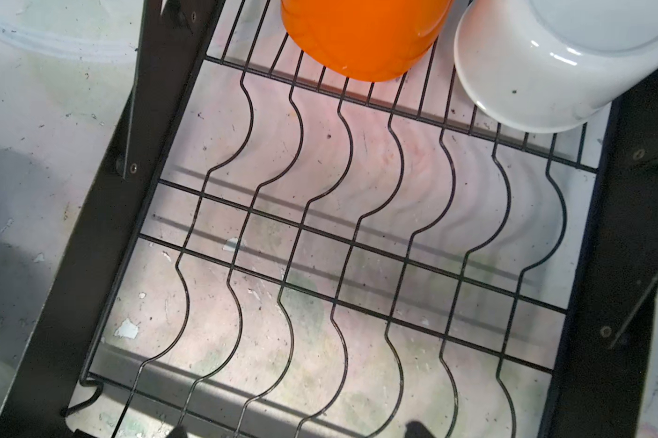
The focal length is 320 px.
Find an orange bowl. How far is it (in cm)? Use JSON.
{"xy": [361, 19], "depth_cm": 18.4}
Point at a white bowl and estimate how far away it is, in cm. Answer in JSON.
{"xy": [565, 49], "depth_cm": 16.0}
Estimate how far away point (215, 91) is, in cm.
24.6
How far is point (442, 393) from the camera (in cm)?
20.8
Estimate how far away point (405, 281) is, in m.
0.215
